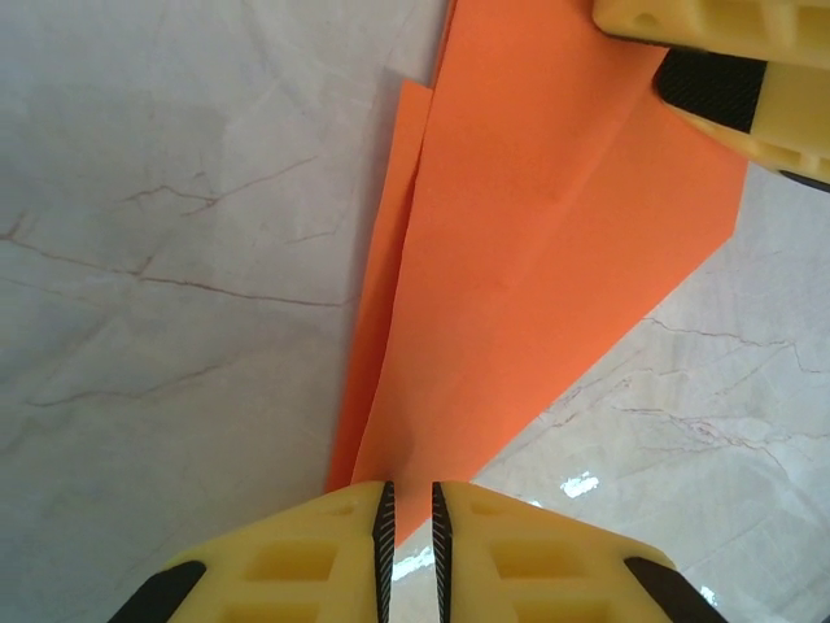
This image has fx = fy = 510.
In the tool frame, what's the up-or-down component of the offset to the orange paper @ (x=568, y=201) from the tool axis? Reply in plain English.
About 48 millimeters up.
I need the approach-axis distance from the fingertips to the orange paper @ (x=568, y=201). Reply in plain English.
Still 33 millimeters.
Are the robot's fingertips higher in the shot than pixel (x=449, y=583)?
Yes.
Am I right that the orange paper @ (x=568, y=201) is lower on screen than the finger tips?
No.
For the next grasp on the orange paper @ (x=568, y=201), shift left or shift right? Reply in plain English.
Right for the orange paper @ (x=568, y=201).
